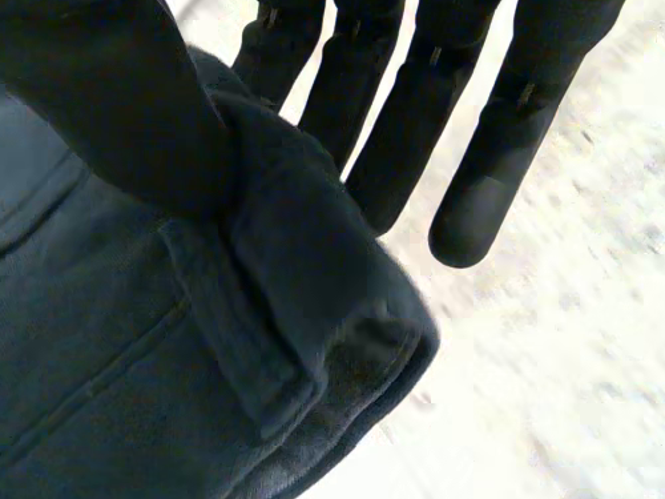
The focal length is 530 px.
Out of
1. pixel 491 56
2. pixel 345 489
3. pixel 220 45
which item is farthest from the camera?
pixel 220 45

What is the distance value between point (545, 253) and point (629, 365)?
0.488 ft

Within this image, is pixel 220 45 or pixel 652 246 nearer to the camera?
pixel 652 246

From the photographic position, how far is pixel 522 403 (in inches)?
24.98

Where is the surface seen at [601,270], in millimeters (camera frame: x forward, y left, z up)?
(609, -303, -24)

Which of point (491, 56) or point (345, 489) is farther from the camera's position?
point (491, 56)

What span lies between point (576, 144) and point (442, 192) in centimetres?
16.5

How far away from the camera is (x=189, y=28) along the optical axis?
0.930 m

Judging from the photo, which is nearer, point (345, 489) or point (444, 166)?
point (345, 489)

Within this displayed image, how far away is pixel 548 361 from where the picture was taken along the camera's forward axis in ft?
2.050

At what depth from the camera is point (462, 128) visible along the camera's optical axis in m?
0.693

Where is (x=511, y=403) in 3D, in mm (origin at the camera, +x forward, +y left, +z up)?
(640, -213, -185)

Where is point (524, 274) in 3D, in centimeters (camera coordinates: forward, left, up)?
(64.4, -23.0, -3.0)

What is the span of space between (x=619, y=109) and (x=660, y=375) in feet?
0.973

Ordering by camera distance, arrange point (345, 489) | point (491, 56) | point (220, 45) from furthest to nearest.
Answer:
point (220, 45) → point (491, 56) → point (345, 489)

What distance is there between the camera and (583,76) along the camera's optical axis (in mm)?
632

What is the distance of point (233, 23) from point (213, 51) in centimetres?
5.8

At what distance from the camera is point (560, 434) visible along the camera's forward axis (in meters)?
0.613

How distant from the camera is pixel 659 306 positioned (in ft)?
1.907

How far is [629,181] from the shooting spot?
1.978 feet

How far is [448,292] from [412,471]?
0.238m

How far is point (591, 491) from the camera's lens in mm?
595

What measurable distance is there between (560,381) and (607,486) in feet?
0.387
